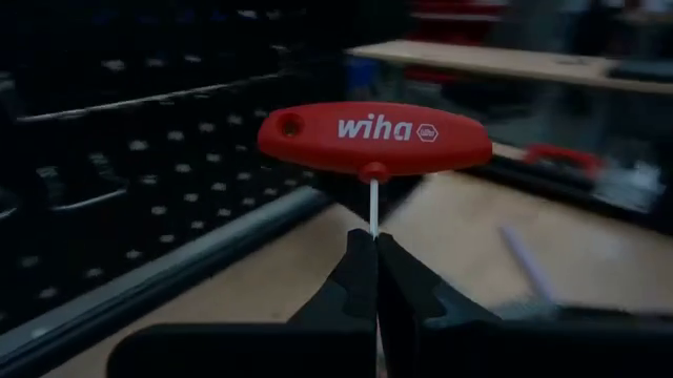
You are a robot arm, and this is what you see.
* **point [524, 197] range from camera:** 0.51 meters.
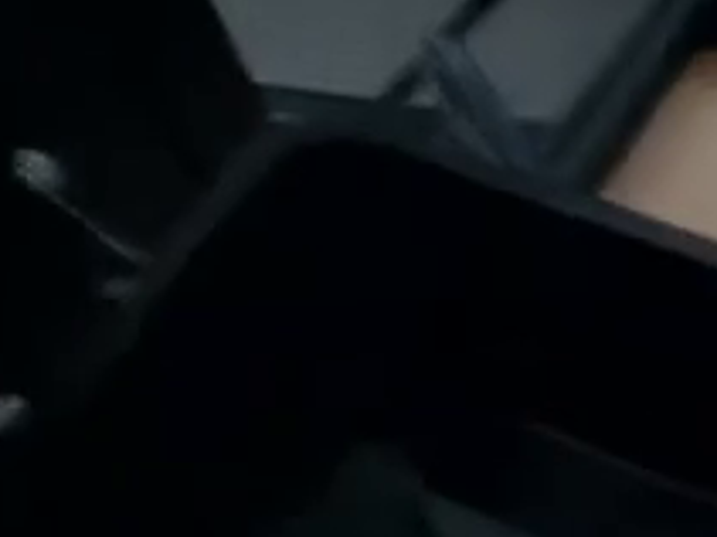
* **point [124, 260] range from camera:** 0.22 meters.
